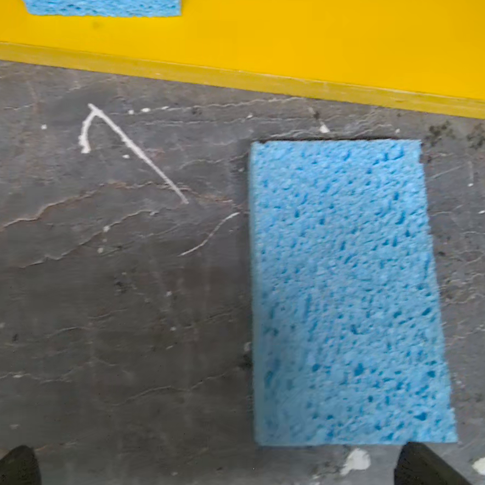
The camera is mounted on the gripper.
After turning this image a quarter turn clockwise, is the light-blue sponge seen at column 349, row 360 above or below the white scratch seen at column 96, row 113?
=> below
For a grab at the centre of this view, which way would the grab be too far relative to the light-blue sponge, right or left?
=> left
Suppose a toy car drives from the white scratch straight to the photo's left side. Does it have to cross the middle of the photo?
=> no
